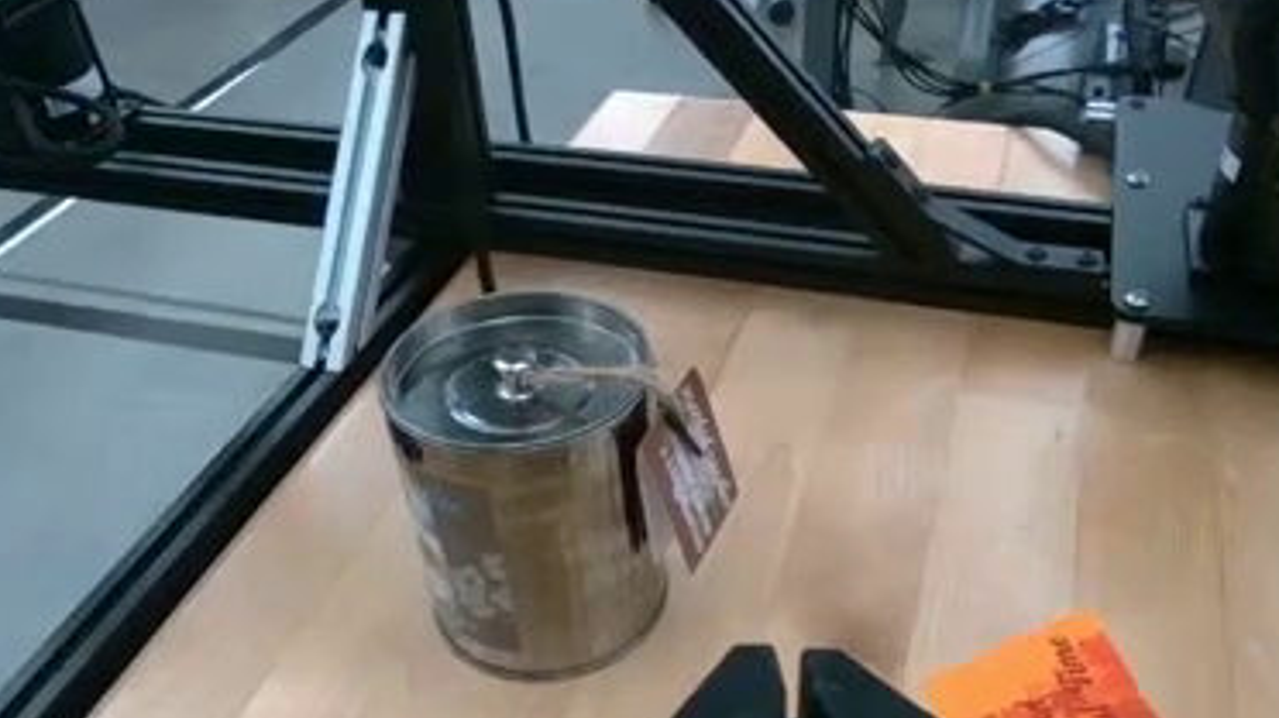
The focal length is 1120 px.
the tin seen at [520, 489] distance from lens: 29.0 cm
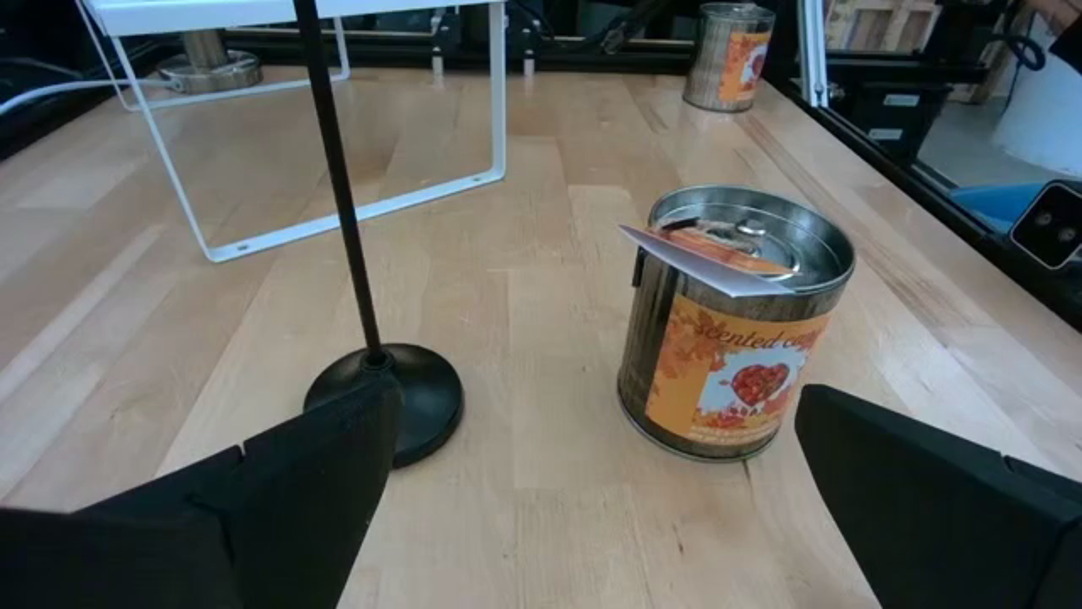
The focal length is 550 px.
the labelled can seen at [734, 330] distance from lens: 18.6 cm
